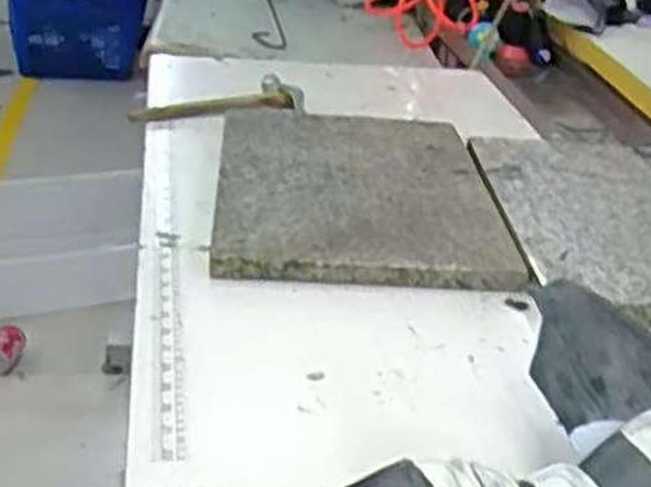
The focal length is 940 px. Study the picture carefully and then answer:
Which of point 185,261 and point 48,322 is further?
point 48,322

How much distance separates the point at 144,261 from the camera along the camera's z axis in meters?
0.88

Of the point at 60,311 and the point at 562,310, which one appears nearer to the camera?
the point at 562,310

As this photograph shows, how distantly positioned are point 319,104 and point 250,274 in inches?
18.61

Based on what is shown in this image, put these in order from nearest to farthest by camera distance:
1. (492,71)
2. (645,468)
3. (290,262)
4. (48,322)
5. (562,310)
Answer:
(645,468) < (562,310) < (290,262) < (492,71) < (48,322)

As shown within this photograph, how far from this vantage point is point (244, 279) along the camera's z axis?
33.40 inches

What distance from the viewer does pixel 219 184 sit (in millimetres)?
989

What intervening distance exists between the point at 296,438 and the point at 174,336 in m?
0.15

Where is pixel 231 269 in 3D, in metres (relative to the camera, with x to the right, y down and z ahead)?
(-0.084, 0.023, 0.847)

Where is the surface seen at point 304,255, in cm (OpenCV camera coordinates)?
(-1.9, 1.1, 85.5)

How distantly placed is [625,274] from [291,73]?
24.94 inches

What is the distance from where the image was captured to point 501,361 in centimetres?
77.4

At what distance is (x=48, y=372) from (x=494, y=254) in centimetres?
117.3

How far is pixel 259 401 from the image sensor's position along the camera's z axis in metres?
0.70

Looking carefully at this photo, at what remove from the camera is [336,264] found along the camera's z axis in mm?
857

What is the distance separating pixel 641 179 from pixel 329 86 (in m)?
0.46

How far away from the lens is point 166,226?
0.93m

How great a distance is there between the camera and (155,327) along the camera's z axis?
77.1 centimetres

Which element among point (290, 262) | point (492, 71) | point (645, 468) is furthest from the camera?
point (492, 71)

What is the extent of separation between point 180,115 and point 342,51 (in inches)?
25.26

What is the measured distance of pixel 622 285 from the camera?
0.86 m

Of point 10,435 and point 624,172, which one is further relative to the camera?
point 10,435

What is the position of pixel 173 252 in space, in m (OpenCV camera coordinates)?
(-0.144, 0.009, 0.894)
